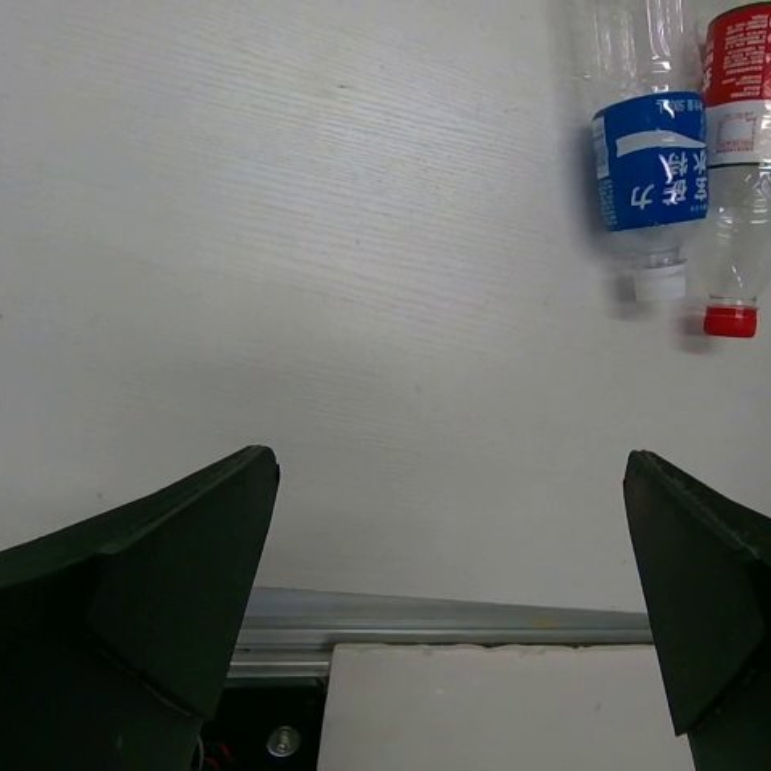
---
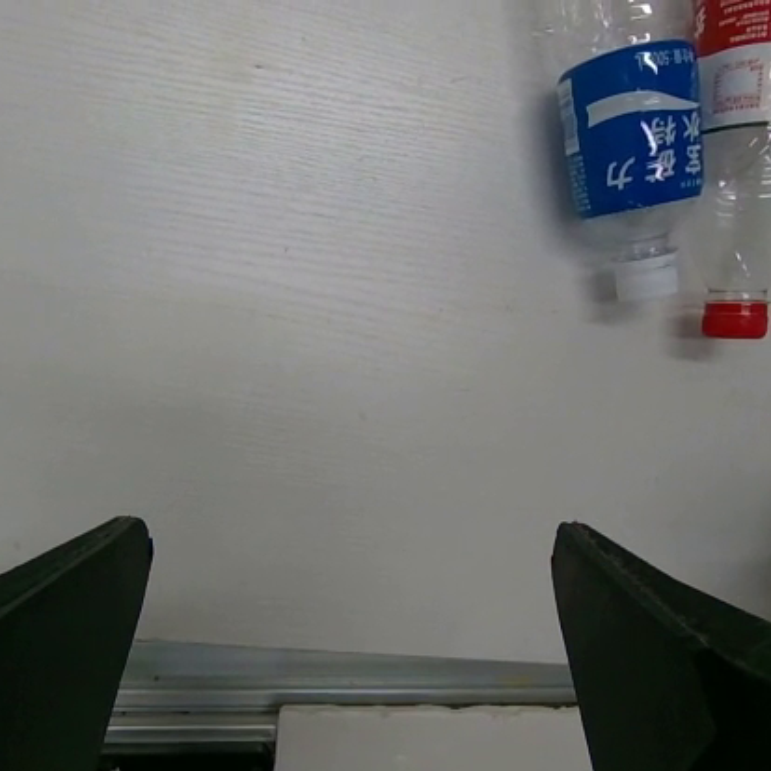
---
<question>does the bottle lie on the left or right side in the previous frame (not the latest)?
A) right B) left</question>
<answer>A</answer>
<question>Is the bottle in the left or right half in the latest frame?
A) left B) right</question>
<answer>B</answer>
